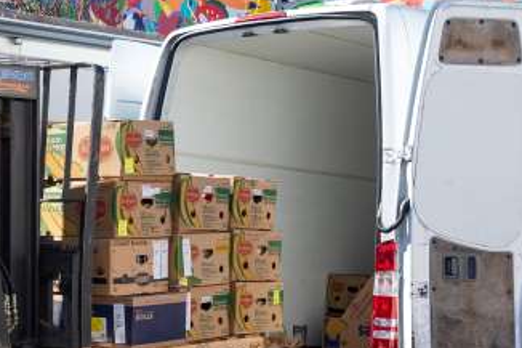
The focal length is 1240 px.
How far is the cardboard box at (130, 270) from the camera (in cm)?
573.4
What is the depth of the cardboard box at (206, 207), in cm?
618.4
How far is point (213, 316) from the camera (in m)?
6.137
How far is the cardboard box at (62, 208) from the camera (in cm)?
579.7
